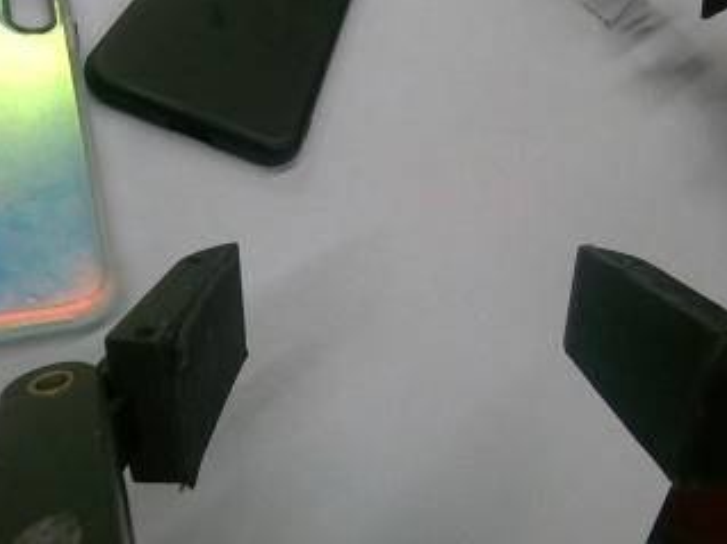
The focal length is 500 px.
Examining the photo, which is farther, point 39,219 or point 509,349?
point 509,349

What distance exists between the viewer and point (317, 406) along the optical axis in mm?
148

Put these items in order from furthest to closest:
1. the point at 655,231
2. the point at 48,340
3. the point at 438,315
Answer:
1. the point at 655,231
2. the point at 438,315
3. the point at 48,340

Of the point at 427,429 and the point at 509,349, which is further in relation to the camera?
the point at 509,349

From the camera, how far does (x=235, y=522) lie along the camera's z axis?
126mm

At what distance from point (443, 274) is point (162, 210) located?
0.334 ft

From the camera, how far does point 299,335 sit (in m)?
0.156

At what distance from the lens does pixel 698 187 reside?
0.948 ft

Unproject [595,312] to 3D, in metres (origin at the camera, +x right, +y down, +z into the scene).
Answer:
(0.044, 0.008, 0.094)

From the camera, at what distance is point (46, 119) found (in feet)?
0.516

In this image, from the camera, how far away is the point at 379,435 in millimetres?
150

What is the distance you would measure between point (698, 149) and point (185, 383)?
349 mm

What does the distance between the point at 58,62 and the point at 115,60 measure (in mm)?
20

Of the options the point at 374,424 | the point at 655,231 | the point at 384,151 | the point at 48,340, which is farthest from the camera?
the point at 655,231

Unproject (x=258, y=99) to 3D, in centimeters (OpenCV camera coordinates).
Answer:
(-3.9, -6.4, 18.2)

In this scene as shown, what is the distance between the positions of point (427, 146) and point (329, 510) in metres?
0.152

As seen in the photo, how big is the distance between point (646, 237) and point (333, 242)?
0.549ft

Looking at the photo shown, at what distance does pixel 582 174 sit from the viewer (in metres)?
0.253

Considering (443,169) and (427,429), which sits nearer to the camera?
(427,429)

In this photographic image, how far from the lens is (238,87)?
18.1 cm

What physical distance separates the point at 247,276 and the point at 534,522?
0.120 m

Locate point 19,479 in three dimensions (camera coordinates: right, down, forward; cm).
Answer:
(-3.4, 2.1, 4.9)

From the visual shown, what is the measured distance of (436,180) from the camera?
21.1 centimetres
